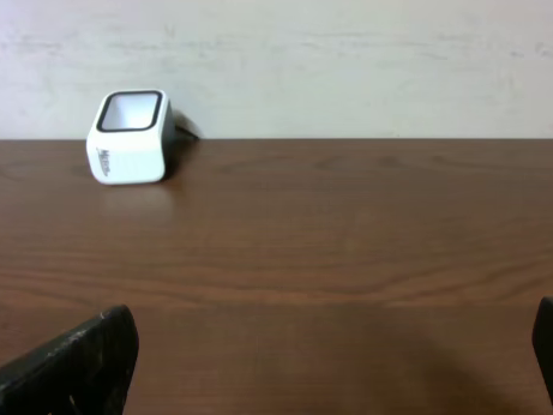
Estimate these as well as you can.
Question: What is the remaining forward travel for the fingers to reach the white barcode scanner near [131, 137]?
Answer: 37.5 cm more.

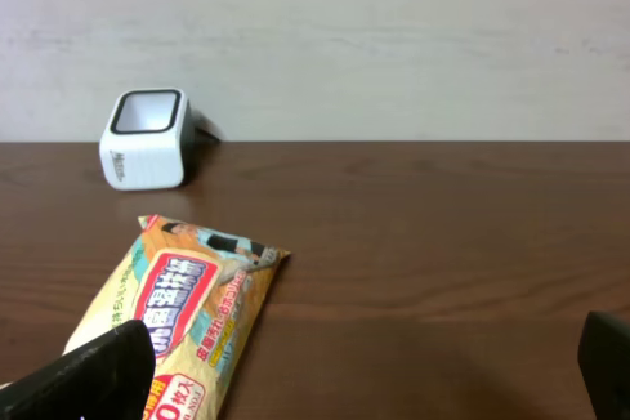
Question: What is the remaining forward travel for the fingers to reach the white barcode scanner near [147, 142]?
Answer: 37.3 cm more.

